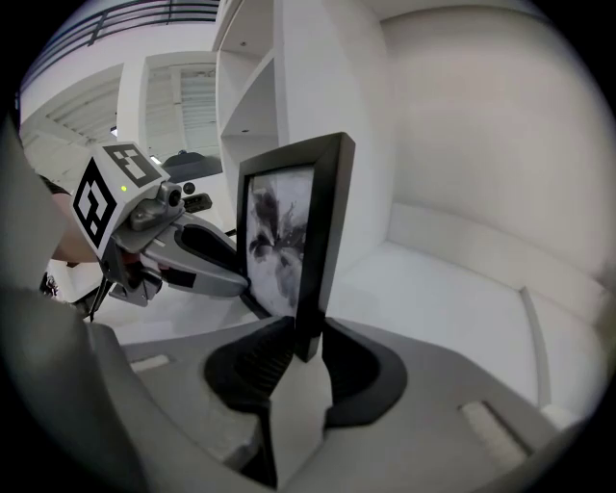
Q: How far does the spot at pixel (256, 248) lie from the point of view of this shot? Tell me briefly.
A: 13.5 cm or so.
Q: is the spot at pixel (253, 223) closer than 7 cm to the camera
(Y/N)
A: N
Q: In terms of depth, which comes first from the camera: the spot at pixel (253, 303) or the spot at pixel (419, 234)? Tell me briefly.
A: The spot at pixel (253, 303), I think.
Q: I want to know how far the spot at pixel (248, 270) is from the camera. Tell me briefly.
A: It's about 14.5 cm away.
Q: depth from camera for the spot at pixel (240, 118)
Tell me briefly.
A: Estimated at 18.8 cm.
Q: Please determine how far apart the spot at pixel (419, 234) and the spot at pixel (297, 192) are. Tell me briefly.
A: About 25.8 cm apart.
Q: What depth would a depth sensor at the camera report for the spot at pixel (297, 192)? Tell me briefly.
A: The spot at pixel (297, 192) sits about 9.9 cm away.
